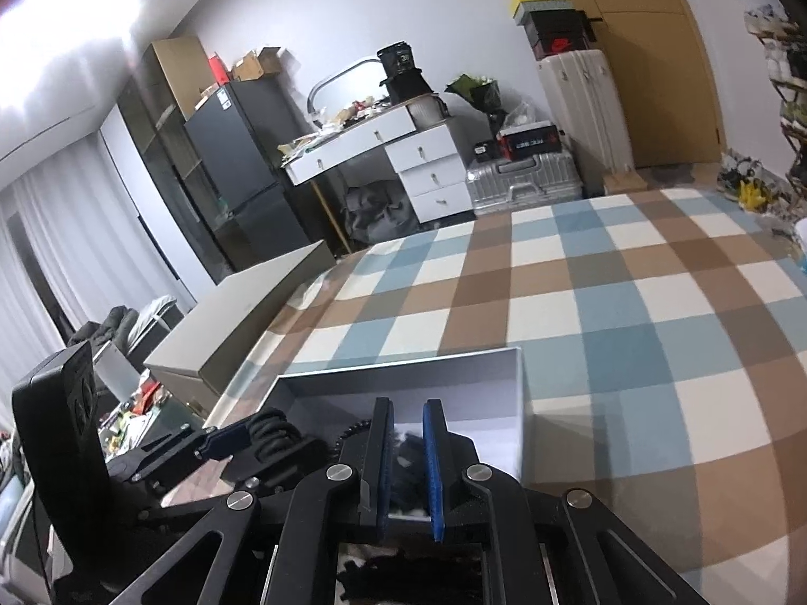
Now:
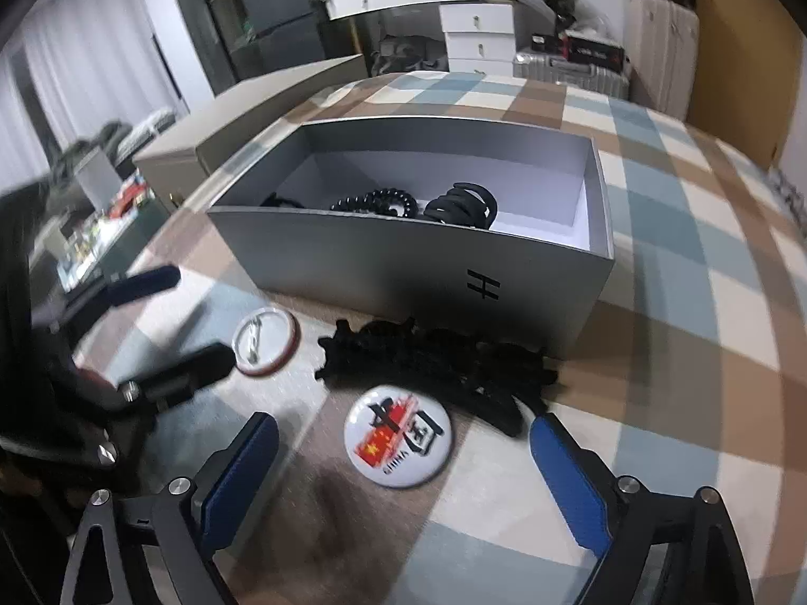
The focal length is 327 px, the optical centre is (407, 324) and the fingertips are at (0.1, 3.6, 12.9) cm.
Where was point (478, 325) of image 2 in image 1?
[454, 550]
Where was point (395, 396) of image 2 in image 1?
out of view
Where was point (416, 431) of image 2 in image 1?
out of view
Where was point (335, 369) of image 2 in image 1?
[350, 595]
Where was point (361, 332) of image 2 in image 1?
[360, 568]
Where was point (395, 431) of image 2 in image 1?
out of view
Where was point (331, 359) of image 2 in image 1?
[347, 588]
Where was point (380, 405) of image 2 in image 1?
out of view
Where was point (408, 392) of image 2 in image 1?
[404, 603]
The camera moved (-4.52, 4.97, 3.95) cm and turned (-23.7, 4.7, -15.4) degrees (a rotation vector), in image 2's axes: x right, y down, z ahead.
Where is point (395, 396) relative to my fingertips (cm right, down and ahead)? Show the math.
Same point in image 1: out of view, so can't triangulate
Depth ≈ 12.9 cm
Right of the camera = (x - centre x) * depth / focal length = (395 - 407) * 12.9 / 327 = -0.5 cm
Down from the camera = (y - centre y) * depth / focal length = (396 - 324) * 12.9 / 327 = 2.8 cm
From the fingertips = (right, down, depth) - fingertips = (-0.5, 2.8, 12.9) - (0.1, 3.6, 12.9) = (-0.6, -0.8, 0.0) cm
Would closing now pinch that exact spot? yes
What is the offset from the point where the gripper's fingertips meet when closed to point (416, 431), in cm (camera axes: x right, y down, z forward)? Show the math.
Same point in image 1: out of view, so can't triangulate
Depth ≈ 12.2 cm
Right of the camera = (x - centre x) * depth / focal length = (416 - 407) * 12.2 / 327 = 0.3 cm
Down from the camera = (y - centre y) * depth / focal length = (431 - 324) * 12.2 / 327 = 4.0 cm
From the fingertips = (right, down, depth) - fingertips = (0.3, 4.0, 12.2) - (0.1, 3.6, 12.9) = (0.2, 0.4, -0.7) cm
Would closing now pinch that exact spot? yes
